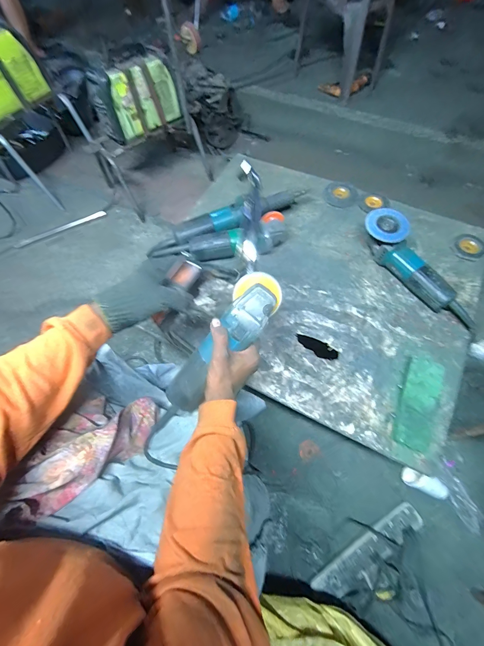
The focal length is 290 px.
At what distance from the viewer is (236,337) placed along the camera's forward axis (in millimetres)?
446

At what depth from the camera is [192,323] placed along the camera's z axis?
26.96 inches

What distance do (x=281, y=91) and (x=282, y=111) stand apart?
16.3 centimetres

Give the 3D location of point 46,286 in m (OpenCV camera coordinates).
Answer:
(-0.831, -0.155, 1.244)

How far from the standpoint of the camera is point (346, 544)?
2.606ft

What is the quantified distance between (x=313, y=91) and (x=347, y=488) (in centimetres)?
220.7

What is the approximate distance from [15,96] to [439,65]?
244.4 centimetres

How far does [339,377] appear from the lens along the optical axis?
0.629m

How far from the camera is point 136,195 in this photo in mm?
1449

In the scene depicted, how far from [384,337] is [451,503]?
59.5 cm

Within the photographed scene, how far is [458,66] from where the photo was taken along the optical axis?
189.7 centimetres

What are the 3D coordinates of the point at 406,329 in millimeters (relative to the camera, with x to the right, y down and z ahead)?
(373, 15, 663)

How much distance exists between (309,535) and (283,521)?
3.03 inches

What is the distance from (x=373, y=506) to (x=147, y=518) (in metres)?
0.719

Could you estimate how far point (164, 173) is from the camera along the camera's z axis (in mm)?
1490

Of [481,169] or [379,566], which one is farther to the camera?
[481,169]

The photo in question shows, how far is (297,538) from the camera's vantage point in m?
0.801

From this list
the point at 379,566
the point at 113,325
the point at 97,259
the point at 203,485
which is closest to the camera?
the point at 203,485

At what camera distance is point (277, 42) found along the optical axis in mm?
1978

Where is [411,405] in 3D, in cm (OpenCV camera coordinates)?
(32.2, 15.8, 55.7)

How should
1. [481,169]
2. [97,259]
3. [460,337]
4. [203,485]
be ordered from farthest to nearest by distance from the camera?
[481,169], [97,259], [460,337], [203,485]

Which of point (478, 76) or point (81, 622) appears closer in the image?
point (81, 622)

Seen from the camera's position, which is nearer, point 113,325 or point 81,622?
point 81,622
